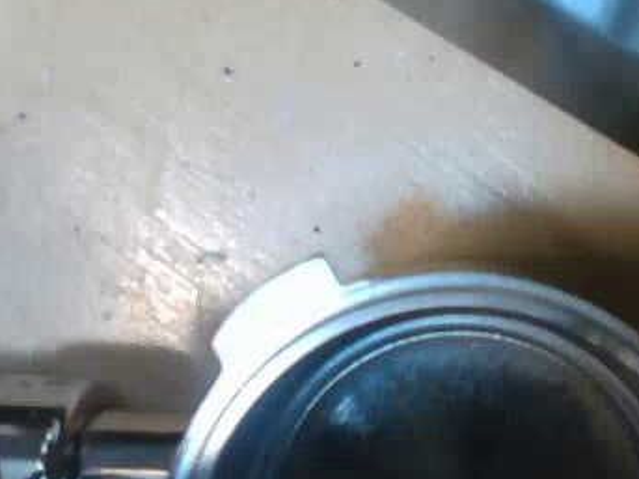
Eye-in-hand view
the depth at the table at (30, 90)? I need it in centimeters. 16
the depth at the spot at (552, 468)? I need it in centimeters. 12
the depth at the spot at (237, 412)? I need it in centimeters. 11
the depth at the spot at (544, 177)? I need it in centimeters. 14
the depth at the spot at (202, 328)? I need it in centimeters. 16
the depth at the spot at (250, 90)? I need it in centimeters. 15
